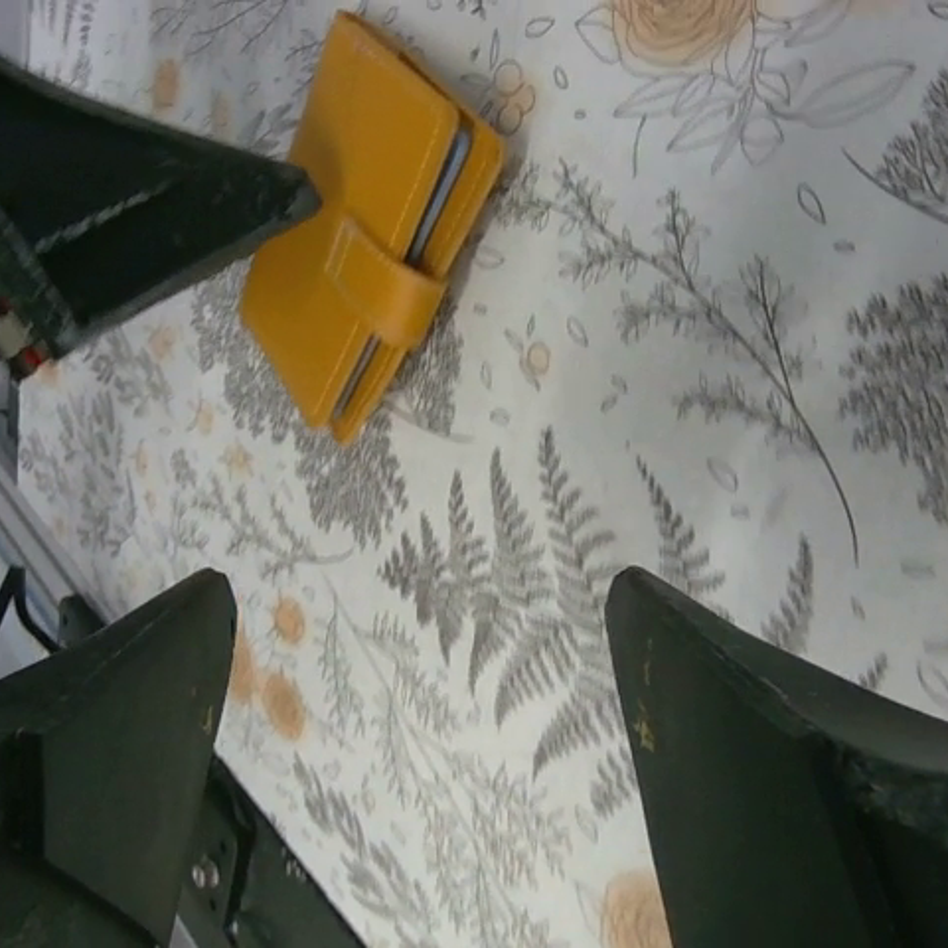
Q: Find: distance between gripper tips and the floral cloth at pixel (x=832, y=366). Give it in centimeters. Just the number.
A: 10
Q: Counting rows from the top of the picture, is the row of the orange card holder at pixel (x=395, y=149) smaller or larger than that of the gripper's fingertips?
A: Smaller.
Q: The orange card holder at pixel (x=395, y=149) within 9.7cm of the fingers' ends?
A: No.
